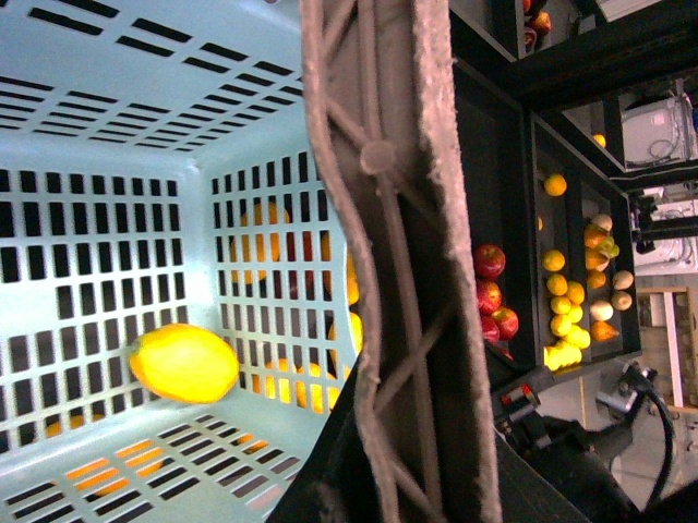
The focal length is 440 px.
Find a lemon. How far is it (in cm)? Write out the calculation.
Location: (180, 362)
Edges: (132, 351), (238, 374)
Span in pixels = √((238 − 132)² + (374 − 351)²) = 108 px
Actual span ≈ 7.8 cm
Distance from the camera = focal length × actual span / span in pixels = 440 × 7.8 / 108 = 31.8 cm
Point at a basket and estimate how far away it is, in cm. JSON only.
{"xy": [154, 120], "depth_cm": 26.5}
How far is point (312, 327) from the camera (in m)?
0.311
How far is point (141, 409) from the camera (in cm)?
33.2
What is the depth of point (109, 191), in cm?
30.8
